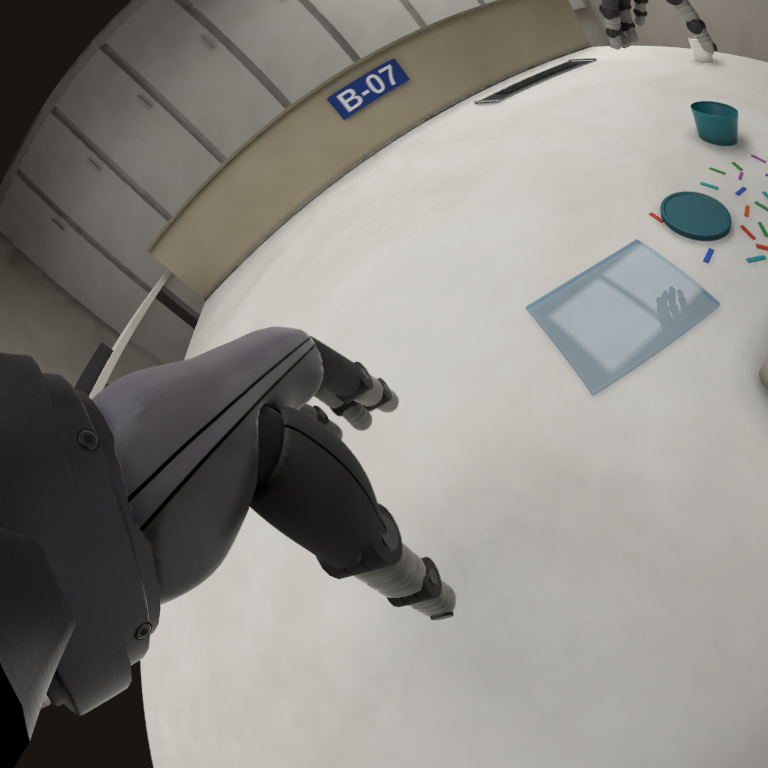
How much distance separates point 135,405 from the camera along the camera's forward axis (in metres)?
0.048

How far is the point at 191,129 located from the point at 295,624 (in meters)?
2.701

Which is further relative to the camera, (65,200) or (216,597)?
(65,200)

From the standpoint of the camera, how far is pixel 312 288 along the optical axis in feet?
2.443

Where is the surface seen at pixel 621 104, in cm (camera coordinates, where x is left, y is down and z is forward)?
(-59.2, -69.7, 49.0)

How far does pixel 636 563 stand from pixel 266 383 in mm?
269

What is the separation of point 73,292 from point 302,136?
2.422 m

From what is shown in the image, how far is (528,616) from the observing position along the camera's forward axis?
20.1 cm

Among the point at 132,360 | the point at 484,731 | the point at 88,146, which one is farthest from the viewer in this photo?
the point at 132,360

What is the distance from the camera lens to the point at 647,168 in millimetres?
353

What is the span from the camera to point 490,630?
0.210 meters

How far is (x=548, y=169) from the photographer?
0.494 meters

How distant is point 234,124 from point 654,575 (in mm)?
2684

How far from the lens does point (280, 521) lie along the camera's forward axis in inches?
3.00

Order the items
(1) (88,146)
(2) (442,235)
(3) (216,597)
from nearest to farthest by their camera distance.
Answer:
(3) (216,597) → (2) (442,235) → (1) (88,146)

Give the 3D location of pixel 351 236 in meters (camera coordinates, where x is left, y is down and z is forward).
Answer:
(0.082, -0.370, 0.796)

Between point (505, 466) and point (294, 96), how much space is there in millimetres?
2513

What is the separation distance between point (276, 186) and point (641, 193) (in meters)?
1.401

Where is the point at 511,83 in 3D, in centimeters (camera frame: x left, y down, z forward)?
(-56.9, -134.2, 101.9)

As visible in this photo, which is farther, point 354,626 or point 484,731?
point 354,626

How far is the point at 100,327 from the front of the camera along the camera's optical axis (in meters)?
2.205

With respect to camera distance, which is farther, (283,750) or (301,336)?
(283,750)

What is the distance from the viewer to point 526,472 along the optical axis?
270 mm
